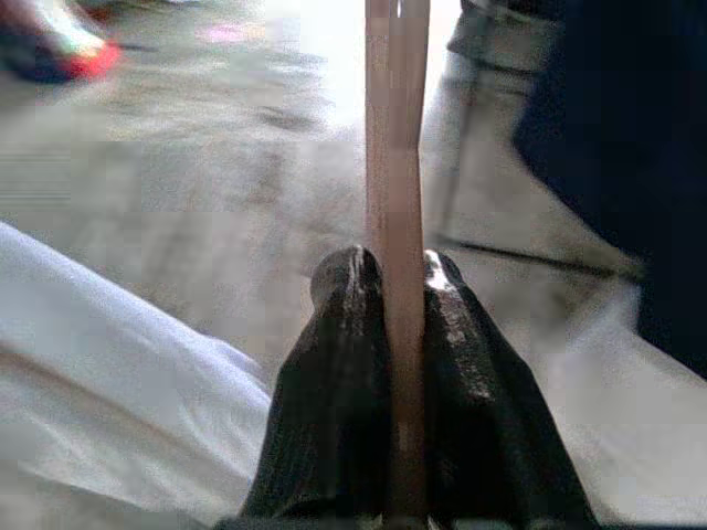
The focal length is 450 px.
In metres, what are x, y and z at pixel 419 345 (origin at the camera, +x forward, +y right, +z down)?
(0.068, 0.010, 0.013)

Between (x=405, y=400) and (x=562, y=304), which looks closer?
(x=405, y=400)

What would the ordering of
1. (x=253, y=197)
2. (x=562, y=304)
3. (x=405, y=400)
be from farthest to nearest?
1. (x=253, y=197)
2. (x=562, y=304)
3. (x=405, y=400)

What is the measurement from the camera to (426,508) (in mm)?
63

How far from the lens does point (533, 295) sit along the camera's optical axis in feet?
2.659

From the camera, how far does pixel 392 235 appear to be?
0.244 feet

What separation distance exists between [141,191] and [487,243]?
0.743 meters

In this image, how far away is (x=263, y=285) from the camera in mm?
828

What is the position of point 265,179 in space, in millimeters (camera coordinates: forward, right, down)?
(1003, -202, -183)

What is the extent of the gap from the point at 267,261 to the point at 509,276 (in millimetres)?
456

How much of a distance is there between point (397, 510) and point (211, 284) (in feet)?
2.665

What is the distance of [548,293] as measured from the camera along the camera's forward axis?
814 mm

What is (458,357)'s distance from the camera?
0.062m

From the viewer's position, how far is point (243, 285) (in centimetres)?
82.8

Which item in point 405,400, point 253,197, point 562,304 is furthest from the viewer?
point 253,197

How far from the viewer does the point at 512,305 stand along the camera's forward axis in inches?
31.45

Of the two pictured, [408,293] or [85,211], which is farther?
[85,211]

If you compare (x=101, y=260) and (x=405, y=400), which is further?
(x=101, y=260)

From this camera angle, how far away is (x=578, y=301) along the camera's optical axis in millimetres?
804

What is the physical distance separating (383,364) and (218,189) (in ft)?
3.229

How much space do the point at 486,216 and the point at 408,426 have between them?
90.1 centimetres

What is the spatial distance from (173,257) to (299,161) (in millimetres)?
362

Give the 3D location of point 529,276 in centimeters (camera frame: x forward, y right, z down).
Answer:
(83.3, 32.2, 2.8)
